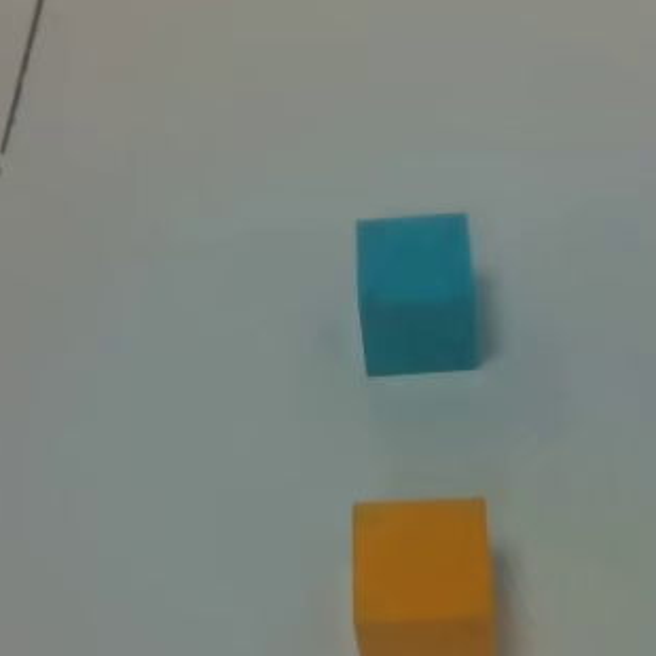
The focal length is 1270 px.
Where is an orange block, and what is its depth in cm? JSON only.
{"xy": [424, 589], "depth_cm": 36.3}
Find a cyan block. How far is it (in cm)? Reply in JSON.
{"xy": [417, 293], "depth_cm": 43.2}
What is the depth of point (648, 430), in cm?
43.8
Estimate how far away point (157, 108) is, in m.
0.567
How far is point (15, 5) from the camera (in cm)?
62.5
